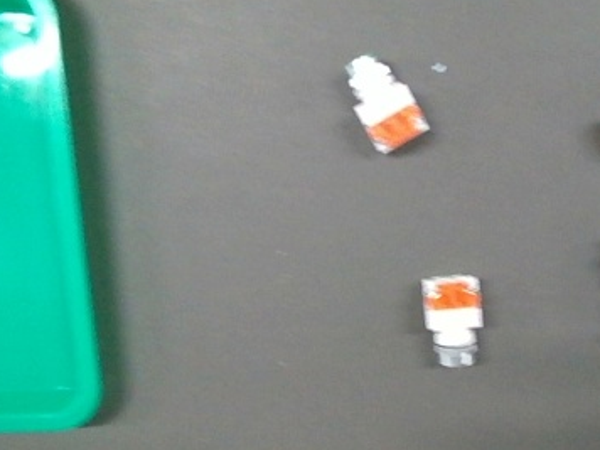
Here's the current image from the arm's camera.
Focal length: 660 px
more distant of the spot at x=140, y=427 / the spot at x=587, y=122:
The spot at x=140, y=427
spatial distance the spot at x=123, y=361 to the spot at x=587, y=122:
39.4 cm
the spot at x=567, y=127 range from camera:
45.6 cm
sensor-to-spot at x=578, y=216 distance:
46.0 cm
